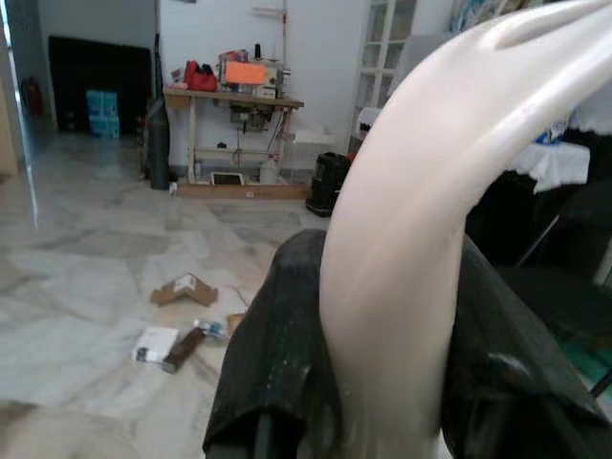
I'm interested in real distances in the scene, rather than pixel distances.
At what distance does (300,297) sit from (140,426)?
3.775ft

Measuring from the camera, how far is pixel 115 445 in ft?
3.099

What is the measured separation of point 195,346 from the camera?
125.7 cm

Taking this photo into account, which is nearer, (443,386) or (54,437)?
(443,386)

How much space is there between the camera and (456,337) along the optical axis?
61 millimetres

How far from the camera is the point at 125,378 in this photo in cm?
113.4

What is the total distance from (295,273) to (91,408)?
1.217 metres

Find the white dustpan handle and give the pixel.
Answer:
[421, 190]

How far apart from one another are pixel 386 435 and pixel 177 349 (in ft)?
4.177

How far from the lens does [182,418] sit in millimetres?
1032

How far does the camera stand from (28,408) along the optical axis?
3.290 feet

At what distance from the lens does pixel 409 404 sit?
2.40 inches

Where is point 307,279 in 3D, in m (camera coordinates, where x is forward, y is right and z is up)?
(0.066, 0.000, -0.009)

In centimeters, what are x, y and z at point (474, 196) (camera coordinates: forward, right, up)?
(6.2, 2.7, 0.5)

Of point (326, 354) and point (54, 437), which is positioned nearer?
point (326, 354)

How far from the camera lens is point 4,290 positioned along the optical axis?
4.728 feet
